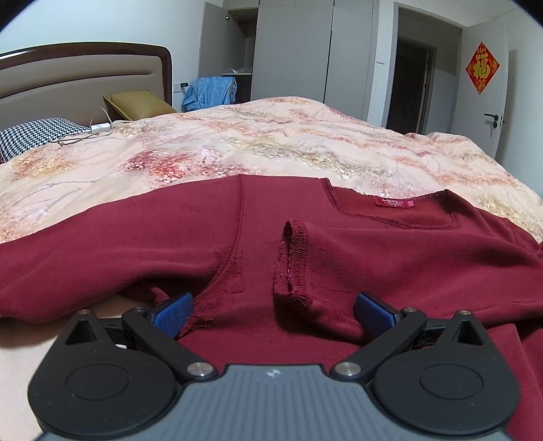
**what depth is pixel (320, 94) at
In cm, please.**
236.0

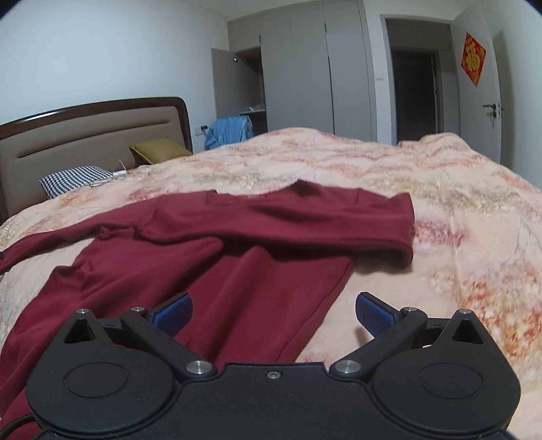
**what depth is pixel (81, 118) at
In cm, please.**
120.6

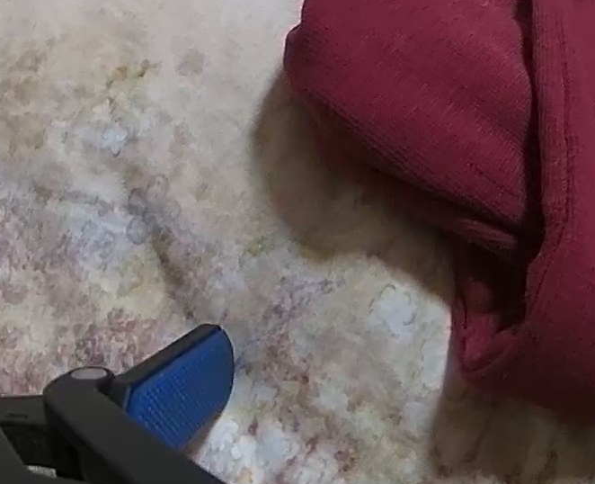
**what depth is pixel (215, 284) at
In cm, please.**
15.7

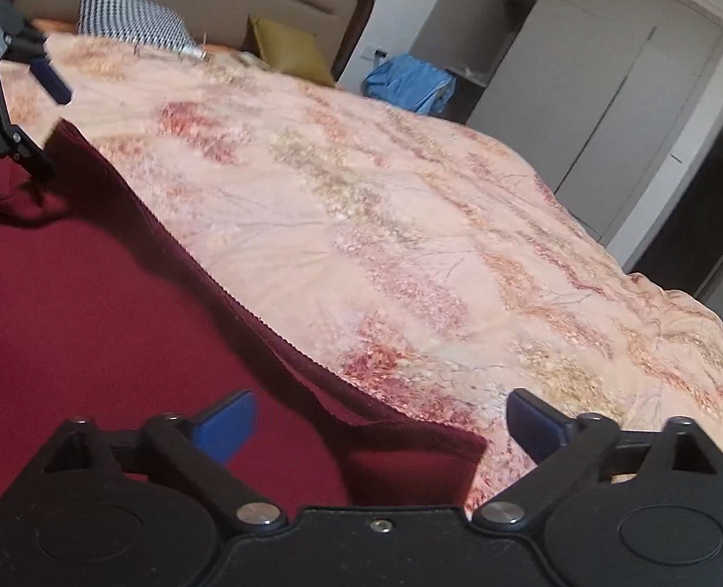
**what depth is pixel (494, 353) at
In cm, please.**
39.6

